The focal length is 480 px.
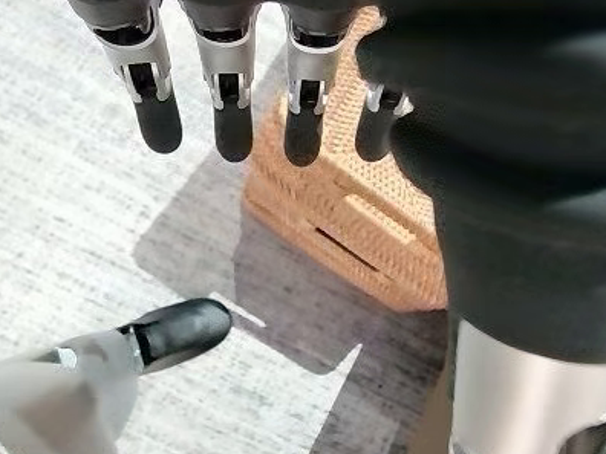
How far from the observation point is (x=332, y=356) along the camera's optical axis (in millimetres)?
593

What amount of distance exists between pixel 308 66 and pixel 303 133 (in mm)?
25

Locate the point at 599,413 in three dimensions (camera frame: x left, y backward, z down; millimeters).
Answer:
(-39, -65, 25)

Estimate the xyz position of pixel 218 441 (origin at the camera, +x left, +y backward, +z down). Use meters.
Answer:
(0.099, -0.534, 0.250)

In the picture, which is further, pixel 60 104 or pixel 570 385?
pixel 60 104

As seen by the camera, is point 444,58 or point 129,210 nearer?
point 444,58

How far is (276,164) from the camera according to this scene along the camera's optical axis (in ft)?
1.511

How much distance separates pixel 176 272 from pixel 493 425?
0.528m

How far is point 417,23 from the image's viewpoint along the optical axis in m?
0.057

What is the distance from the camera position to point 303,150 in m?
0.174

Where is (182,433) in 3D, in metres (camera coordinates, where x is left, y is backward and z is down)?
(0.139, -0.526, 0.239)

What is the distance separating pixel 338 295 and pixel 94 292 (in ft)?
0.995

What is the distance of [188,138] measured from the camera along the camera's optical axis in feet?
2.004

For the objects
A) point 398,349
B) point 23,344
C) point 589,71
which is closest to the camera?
point 589,71

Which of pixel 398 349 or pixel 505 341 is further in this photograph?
pixel 398 349

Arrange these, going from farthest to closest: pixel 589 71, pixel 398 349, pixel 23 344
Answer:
pixel 398 349
pixel 23 344
pixel 589 71

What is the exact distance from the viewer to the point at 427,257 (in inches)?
17.09

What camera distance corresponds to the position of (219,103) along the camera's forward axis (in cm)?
16.6

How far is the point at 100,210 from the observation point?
0.561 meters

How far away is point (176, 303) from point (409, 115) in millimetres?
527

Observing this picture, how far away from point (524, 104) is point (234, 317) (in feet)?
1.801

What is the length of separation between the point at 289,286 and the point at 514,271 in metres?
0.549

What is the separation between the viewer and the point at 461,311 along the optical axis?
2.69 inches
